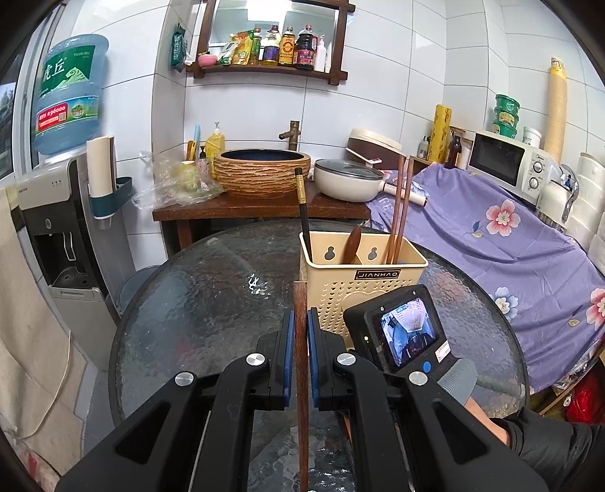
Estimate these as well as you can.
1. For this image, is the spot at (220, 263) less than 30 inches away from the camera?
Yes.
2. closest to cam between the spot at (338, 176) and the spot at (230, 234)?
spot at (230, 234)
3. Estimate how far from the lens the spot at (261, 144) is. (in inches) No need to be exact.
41
4. Measure the spot at (278, 131) to the spot at (130, 286), straight line. (in inches) No need to be exact.
38
5. what's the real distance the spot at (163, 396) to the spot at (338, 176)
(in inches) No need to be exact.
32
